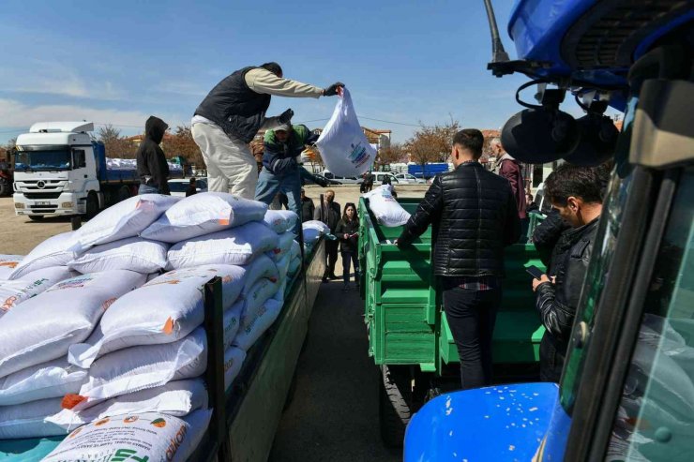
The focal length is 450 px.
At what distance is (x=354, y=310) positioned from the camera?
21.0ft

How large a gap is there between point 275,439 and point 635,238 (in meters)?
3.21

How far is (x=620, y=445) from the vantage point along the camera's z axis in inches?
31.8

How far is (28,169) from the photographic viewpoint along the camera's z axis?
14.7 meters

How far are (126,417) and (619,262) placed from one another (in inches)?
61.4

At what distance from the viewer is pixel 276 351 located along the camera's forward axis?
280 cm

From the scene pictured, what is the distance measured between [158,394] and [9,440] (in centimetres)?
58

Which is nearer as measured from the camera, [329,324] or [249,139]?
[249,139]

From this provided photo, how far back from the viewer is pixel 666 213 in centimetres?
68

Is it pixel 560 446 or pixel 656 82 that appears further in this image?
pixel 560 446

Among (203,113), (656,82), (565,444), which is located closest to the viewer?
(656,82)

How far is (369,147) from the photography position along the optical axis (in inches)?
179

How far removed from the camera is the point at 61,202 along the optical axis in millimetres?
14656

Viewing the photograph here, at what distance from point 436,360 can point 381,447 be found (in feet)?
2.92

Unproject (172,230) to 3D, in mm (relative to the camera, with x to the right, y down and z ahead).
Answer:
(-971, -5, 2484)

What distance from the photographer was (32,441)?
1.63 metres

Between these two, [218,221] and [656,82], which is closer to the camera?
[656,82]

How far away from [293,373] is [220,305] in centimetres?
189

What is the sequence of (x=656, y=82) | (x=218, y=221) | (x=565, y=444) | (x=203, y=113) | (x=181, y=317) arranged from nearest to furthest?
(x=656, y=82), (x=565, y=444), (x=181, y=317), (x=218, y=221), (x=203, y=113)

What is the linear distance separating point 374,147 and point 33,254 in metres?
3.21

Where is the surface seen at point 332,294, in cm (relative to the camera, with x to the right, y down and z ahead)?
(-24, 103, 725)

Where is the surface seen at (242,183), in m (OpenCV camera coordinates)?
(-0.91, -0.42, 3.90)

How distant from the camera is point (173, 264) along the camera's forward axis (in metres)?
2.42
